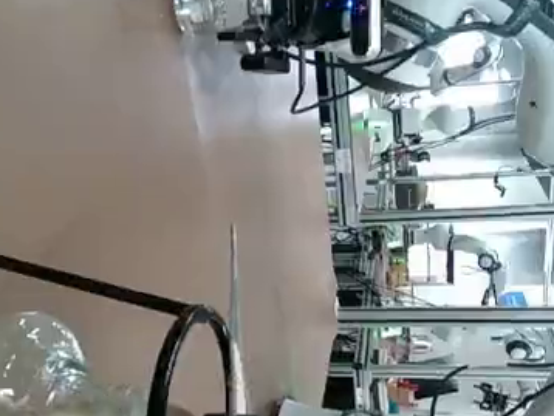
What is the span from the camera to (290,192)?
0.995m

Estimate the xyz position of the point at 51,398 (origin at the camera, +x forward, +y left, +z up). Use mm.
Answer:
(232, 90, -76)

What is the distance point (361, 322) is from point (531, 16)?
1.019 meters

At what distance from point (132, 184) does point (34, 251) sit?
0.128 m

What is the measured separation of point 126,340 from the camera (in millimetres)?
415

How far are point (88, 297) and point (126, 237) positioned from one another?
6.6cm

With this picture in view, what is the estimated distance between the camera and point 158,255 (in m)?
0.478

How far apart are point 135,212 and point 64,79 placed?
11.7cm

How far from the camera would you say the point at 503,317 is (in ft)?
5.076

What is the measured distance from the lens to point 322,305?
1.275 m

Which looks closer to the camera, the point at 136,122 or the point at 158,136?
the point at 136,122

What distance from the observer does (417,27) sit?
701mm

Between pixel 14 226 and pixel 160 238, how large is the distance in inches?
7.22

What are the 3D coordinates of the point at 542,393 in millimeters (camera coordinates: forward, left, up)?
(731, -328, -230)

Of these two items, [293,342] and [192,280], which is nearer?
[192,280]

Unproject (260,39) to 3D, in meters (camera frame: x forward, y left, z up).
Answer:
(0.610, 0.017, 0.167)

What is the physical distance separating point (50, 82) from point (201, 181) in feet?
0.826

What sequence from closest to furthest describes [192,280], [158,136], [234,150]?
[158,136] → [192,280] → [234,150]

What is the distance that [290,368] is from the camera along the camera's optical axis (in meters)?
0.937

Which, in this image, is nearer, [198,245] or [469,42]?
[198,245]

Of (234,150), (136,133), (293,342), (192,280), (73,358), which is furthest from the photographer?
(293,342)

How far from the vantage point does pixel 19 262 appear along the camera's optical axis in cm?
27.8

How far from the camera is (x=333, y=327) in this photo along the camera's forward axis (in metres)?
1.414
